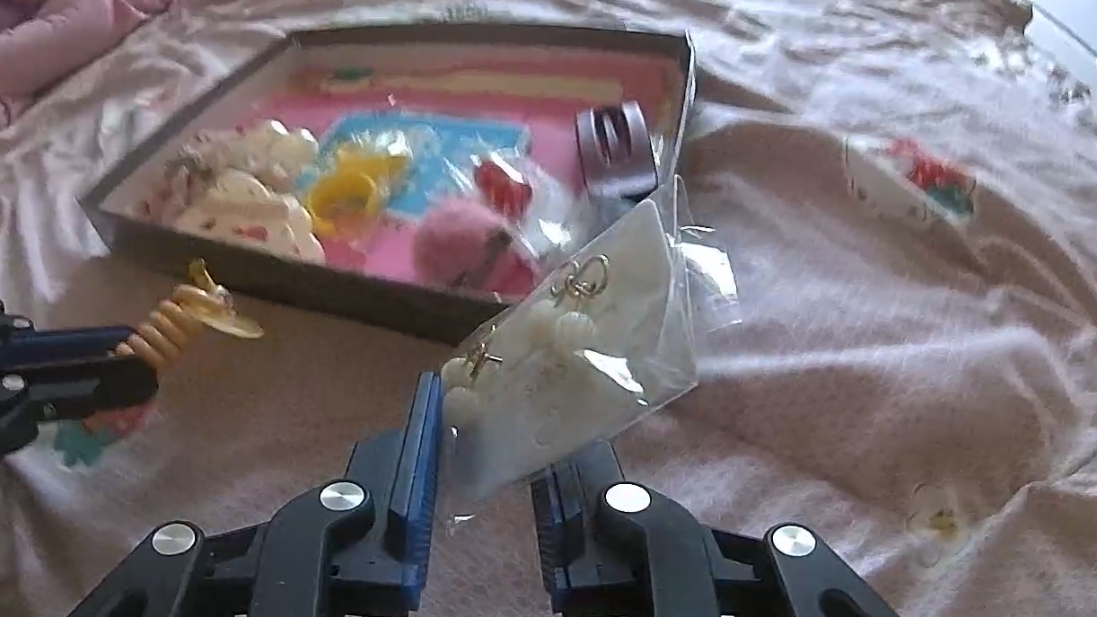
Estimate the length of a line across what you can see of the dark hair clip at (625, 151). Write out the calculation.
Real span ≈ 3.4 cm
Endpoints: (579, 161), (654, 146)
Span in the image = √((654 − 579)² + (161 − 146)²) = 76 px
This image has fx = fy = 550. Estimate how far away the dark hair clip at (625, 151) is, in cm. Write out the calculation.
Distance = focal length × real span / span in the image = 550 × 3.4 / 76 = 24.6 cm
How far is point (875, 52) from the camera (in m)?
0.331
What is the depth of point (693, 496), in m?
0.136
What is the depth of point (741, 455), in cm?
14.2
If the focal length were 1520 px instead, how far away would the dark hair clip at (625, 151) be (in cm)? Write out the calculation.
Distance = focal length × real span / span in the image = 1520 × 3.4 / 76 = 68.0 cm
